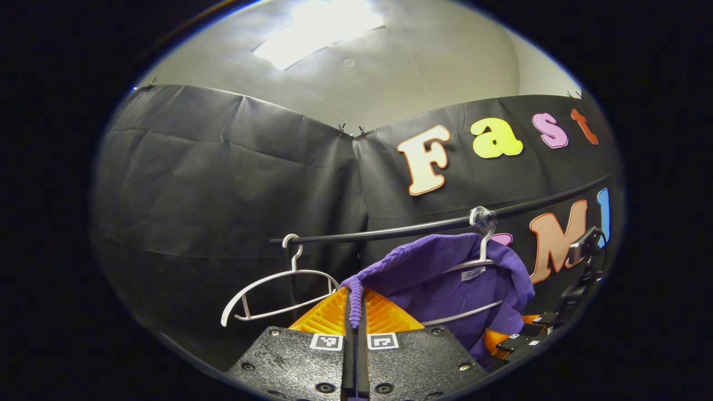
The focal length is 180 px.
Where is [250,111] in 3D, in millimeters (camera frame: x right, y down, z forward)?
(-409, -403, 513)

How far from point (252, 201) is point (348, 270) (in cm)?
49.5

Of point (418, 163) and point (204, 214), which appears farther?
point (418, 163)

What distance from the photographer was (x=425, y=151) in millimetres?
733

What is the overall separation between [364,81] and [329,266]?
1.803 meters

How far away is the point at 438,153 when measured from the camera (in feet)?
2.268

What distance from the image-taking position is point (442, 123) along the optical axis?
0.718m

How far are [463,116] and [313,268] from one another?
991mm

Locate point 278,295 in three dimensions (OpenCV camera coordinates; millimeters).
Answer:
(-239, 326, 445)

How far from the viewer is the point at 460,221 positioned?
22.7 centimetres

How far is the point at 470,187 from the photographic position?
583 millimetres

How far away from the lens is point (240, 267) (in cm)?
38.0

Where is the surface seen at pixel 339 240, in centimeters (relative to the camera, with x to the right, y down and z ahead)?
(-2.9, 7.4, 30.3)

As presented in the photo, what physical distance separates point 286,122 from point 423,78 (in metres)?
1.381

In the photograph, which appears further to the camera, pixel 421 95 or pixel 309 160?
pixel 421 95

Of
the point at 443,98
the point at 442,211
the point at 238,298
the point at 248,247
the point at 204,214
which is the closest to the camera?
the point at 238,298

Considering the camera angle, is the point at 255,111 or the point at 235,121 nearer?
the point at 235,121

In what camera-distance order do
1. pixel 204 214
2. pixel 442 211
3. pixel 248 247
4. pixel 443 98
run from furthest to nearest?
pixel 443 98
pixel 442 211
pixel 248 247
pixel 204 214

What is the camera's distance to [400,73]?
3.976 feet

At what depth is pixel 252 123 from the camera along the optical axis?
51.9 centimetres

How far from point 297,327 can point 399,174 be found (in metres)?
0.808

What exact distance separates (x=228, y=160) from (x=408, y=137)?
2.624 ft

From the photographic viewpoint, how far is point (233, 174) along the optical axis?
1.430 feet
